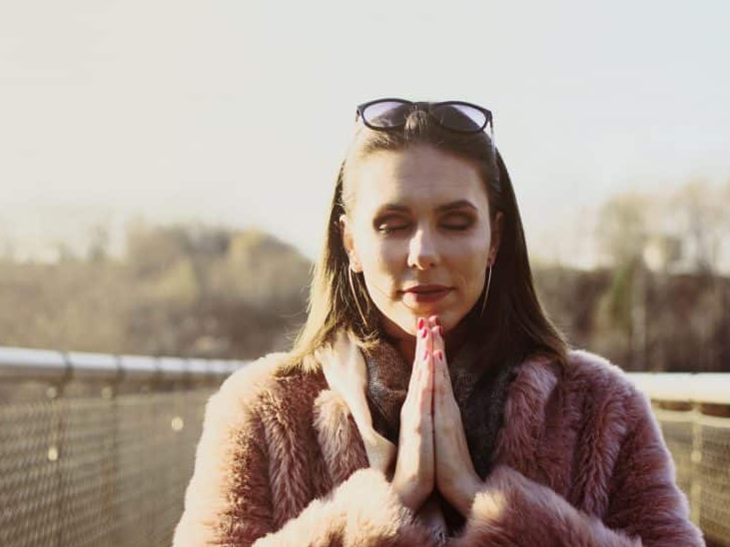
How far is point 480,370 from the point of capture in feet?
7.10

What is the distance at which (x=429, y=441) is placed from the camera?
1907 millimetres

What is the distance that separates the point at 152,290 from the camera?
55.7 meters

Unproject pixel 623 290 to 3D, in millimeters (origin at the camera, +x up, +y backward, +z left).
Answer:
(-872, -49863, -12974)

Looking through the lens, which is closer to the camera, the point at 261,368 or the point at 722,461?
the point at 261,368

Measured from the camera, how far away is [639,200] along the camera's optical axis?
177 ft

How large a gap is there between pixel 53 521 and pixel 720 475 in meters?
3.08

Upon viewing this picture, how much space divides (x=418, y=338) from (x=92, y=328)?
4935 cm

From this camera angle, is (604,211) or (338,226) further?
(604,211)

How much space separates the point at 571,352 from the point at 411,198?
53cm

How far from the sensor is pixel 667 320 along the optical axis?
50671 millimetres

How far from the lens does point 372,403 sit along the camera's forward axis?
2.09m

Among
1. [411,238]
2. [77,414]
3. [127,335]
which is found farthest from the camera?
[127,335]

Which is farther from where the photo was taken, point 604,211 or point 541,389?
point 604,211

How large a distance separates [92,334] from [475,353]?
155ft

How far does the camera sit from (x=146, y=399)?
16.7 ft

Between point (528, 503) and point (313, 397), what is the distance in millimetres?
534

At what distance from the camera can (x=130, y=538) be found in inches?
180

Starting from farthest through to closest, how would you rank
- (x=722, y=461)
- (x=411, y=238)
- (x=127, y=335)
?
(x=127, y=335)
(x=722, y=461)
(x=411, y=238)

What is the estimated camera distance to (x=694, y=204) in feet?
174

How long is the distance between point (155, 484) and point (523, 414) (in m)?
3.66

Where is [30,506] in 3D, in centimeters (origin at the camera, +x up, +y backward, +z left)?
(-71, -309, 101)

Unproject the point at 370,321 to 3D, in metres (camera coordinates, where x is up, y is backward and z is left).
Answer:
(-0.11, -2.21, -0.01)
